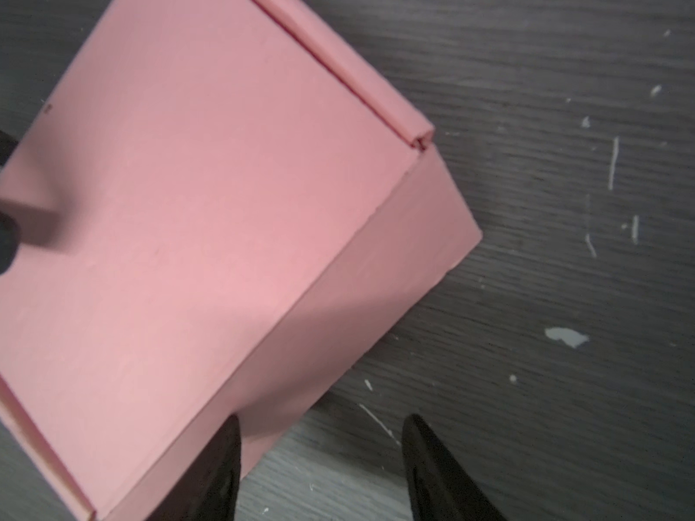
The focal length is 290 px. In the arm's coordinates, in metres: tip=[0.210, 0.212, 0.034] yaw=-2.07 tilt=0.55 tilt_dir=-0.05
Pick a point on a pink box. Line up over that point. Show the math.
Pink box: pixel (239, 174)
Where the gripper would land: (336, 398)
Error right in the picture ~ -0.017 m
Error up in the picture ~ 0.073 m
Picture right, in the arm's axes = (cos(yaw), sin(yaw)) = (cos(-2.07), sin(-2.07)) = (-0.479, -0.878)
Picture up, in the arm's axes = (-sin(yaw), cos(yaw)) = (0.878, -0.479)
Move = error right * picture right + error up * picture up = -0.017 * (-0.479, -0.878) + 0.073 * (0.878, -0.479) = (0.072, -0.020) m
New position = tip + move = (0.210, 0.212) + (0.072, -0.020) = (0.282, 0.192) m
Distance to move = sqrt(0.072**2 + (-0.020)**2) = 0.075 m
Lined up before the move (within 0.02 m)? 0.075 >= 0.02, so no
